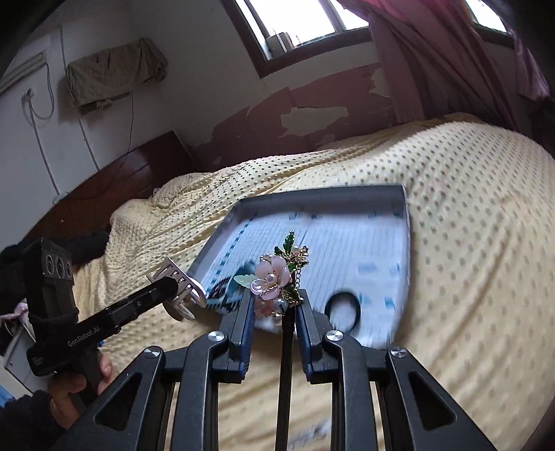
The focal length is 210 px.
**Question:** Camera-to-silver clip near <177, 277> range, in centimeters?
**Answer:** Approx. 17.9 centimeters.

**Question:** Find the difference in distance from the camera, point <101, 244> versus the flower hairpin near <273, 277>. In centimeters, please.
**Answer:** Approx. 61.4 centimeters.

**Question:** Which one is more distant from the lens: point <308, 143> or point <120, 333>?
**Answer:** Point <308, 143>.

**Question:** Camera-to-point <133, 109> range, in centimeters?
**Answer:** Approx. 108.8 centimeters.

**Question:** What is the depth value of point <187, 172>, in centimeters?
**Answer:** Approx. 149.0 centimeters.

**Question:** What's the depth to point <103, 216>, in centimeters?
**Answer:** Approx. 99.5 centimeters.

